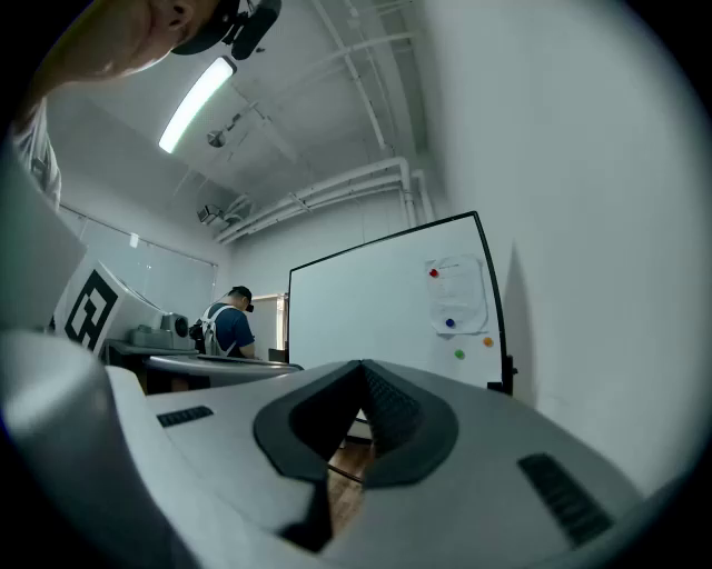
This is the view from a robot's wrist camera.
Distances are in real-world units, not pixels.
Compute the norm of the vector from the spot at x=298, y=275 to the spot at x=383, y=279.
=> Straight line: 0.651 meters.
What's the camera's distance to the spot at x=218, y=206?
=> Its depth is about 2.349 meters.
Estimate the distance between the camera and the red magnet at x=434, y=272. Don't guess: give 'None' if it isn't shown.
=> The camera is 0.640 meters from the red magnet at x=434, y=272.
